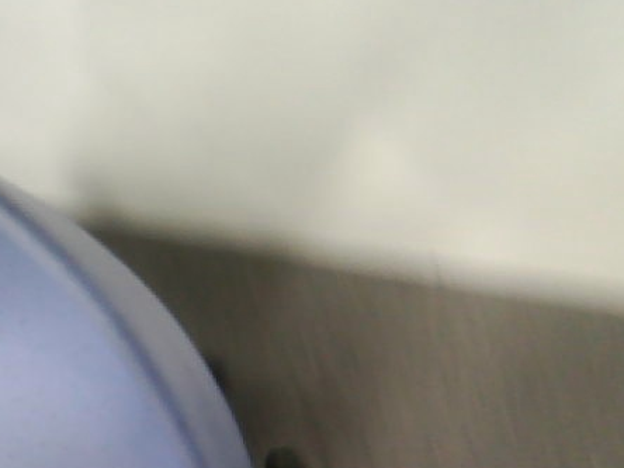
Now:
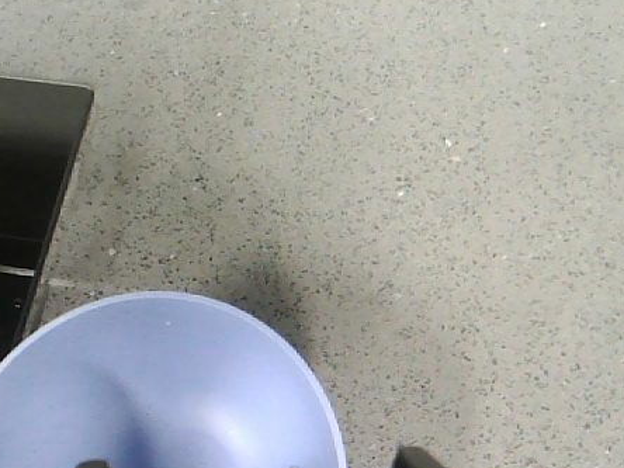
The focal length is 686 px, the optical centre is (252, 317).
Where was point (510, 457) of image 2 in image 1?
out of view
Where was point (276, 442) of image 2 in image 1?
out of view
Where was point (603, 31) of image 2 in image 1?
out of view
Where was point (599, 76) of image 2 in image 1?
out of view
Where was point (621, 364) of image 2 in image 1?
out of view
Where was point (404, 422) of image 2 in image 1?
out of view
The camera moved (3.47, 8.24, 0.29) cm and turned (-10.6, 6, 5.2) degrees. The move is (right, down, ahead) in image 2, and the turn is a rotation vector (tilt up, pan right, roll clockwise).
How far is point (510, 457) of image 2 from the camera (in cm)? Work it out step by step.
In image 1: out of view, so can't triangulate
Estimated depth ≈ 31.7 cm
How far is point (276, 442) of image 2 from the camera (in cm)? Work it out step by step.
In image 1: out of view, so can't triangulate
Estimated depth ≈ 30.3 cm
